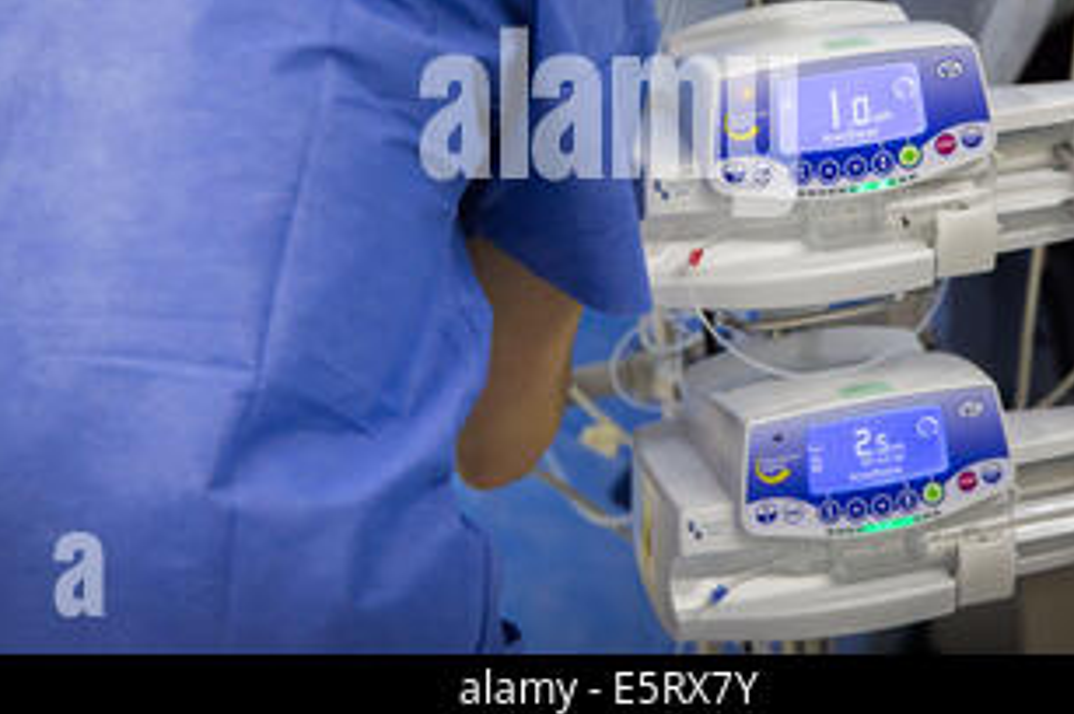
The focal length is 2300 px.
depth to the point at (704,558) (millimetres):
1136
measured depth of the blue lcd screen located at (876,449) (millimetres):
1130
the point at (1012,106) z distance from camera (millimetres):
1141
